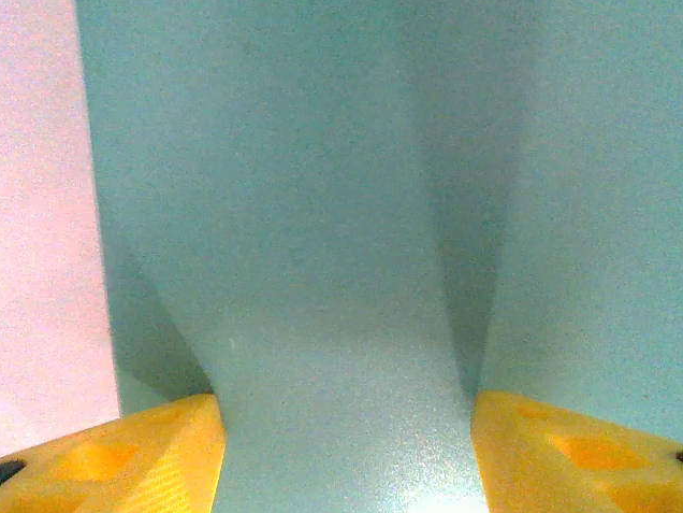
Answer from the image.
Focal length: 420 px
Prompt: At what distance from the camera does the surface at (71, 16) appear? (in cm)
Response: Roughly 6.9 centimeters

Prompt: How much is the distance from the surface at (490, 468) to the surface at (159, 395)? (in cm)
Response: Roughly 7.2 centimeters

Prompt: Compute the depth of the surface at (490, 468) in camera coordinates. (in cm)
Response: Roughly 8.3 centimeters

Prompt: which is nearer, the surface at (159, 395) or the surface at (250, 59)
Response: The surface at (250, 59)

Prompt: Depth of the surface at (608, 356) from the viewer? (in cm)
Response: Roughly 9.0 centimeters

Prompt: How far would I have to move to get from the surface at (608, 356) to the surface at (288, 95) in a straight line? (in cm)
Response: Roughly 8.4 centimeters

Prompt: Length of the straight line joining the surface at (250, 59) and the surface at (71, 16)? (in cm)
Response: Roughly 3.0 centimeters

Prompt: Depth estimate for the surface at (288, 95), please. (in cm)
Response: Roughly 7.2 centimeters

